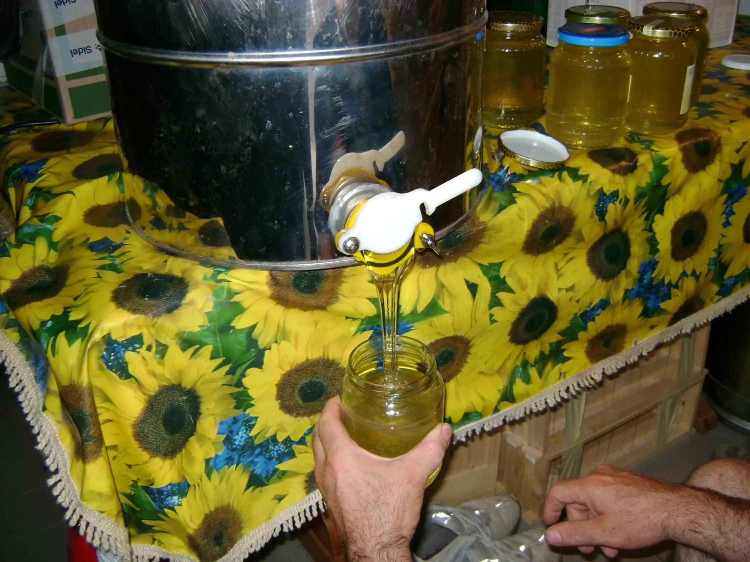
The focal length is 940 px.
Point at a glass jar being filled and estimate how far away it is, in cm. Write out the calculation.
Position in the image: (392, 397)
Edge pixels: (388, 457), (398, 336)
Apparent size = sqrt((398 - 388)^2 + (457 - 336)^2) = 121 px
Actual size: about 11.3 cm
Depth = focal length * actual size / apparent size = 940 * 11.3 / 121 = 87.8 cm
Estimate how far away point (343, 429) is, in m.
0.870
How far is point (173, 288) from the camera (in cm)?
89.4
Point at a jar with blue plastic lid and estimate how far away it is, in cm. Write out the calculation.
Position in the image: (588, 86)
Edge pixels: (582, 147), (594, 25)
Apparent size = sqrt((594 - 582)^2 + (147 - 25)^2) = 123 px
Actual size: about 14.4 cm
Depth = focal length * actual size / apparent size = 940 * 14.4 / 123 = 110.0 cm
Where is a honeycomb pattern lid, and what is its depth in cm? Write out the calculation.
Position in the image: (661, 26)
Edge pixels: (628, 25), (694, 28)
Apparent size = sqrt((694 - 628)^2 + (28 - 25)^2) = 66 px
Actual size: about 7.7 cm
Depth = focal length * actual size / apparent size = 940 * 7.7 / 66 = 109.7 cm
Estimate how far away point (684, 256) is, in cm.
114.9
